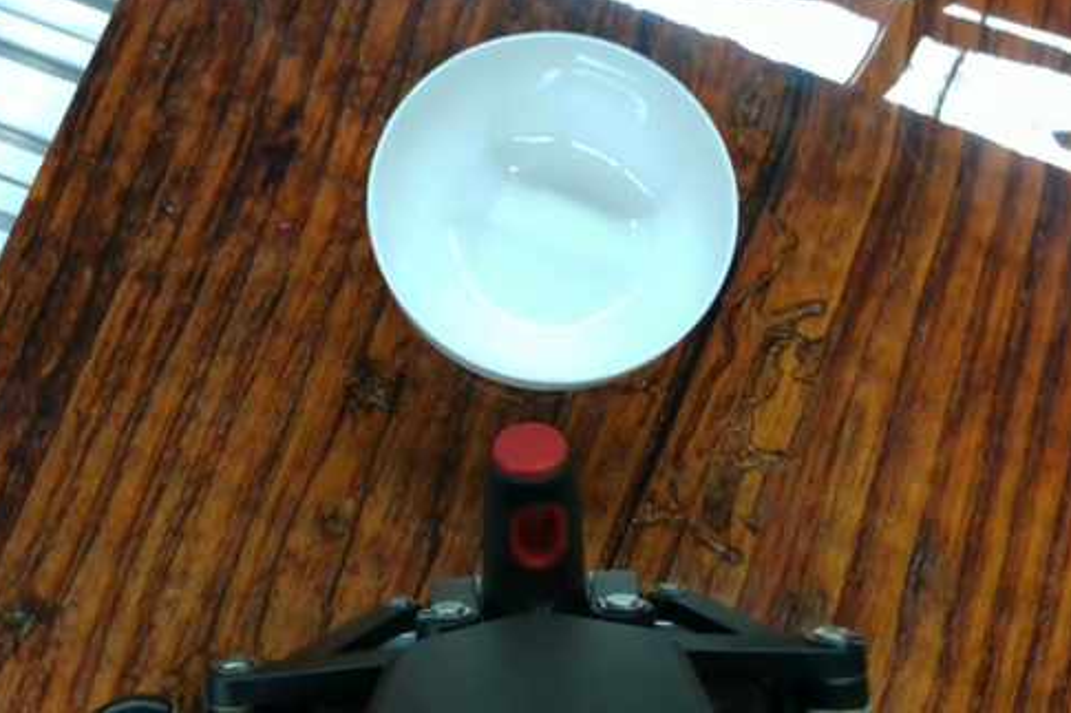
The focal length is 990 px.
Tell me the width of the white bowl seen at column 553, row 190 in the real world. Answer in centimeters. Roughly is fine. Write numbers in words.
Fifteen centimetres.

